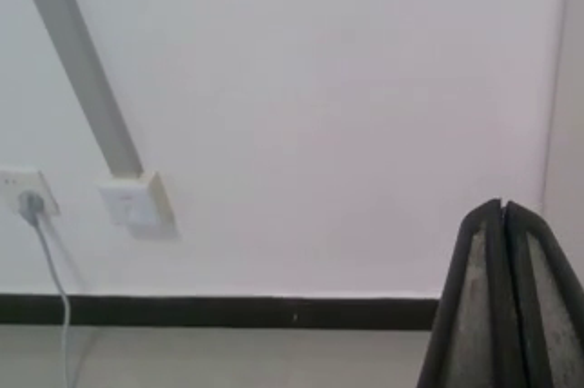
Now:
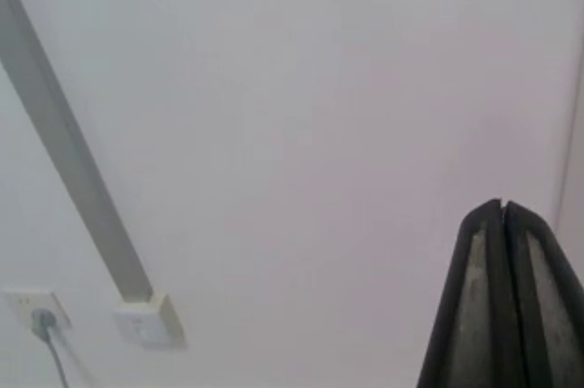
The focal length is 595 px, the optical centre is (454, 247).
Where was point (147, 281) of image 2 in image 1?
[136, 153]
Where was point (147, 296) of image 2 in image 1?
[137, 172]
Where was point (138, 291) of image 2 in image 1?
[127, 164]
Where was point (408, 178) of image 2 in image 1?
[401, 24]
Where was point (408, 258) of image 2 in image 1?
[402, 122]
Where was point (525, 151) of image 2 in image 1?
out of view
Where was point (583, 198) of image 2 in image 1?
[577, 11]
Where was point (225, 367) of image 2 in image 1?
[218, 259]
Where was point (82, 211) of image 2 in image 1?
[69, 64]
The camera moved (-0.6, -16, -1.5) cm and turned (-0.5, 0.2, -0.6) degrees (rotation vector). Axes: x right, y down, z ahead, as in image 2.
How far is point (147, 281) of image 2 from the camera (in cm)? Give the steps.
In image 1: (136, 153)
Lens distortion: small
Corrected for the turn = (136, 153) rotated by (0.5, -0.2, 0.6) degrees = (134, 144)
Disparity in y = 144 − 281 = -137 px
Pixels from centre = 144 − 247 = -103 px
Depth = (focal length × move down − pixels from centre × move ahead) ÷ disparity = (595 × (-16) − (-103) × (-1.5)) ÷ (-137) = (-9520 − 154.5) ÷ (-137) = -9674.5 ÷ (-137) = 70.6 cm
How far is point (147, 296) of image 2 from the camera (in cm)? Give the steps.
In image 1: (137, 172)
Lens distortion: small
Corrected for the turn = (137, 172) rotated by (0.5, -0.2, 0.6) degrees = (135, 163)
Disparity in y = 163 − 296 = -133 px
Pixels from centre = 163 − 247 = -84 px
Depth = (focal length × move down − pixels from centre × move ahead) ÷ disparity = (595 × (-16) − (-84) × (-1.5)) ÷ (-133) = (-9520 − 126) ÷ (-133) = -9646 ÷ (-133) = 72.5 cm
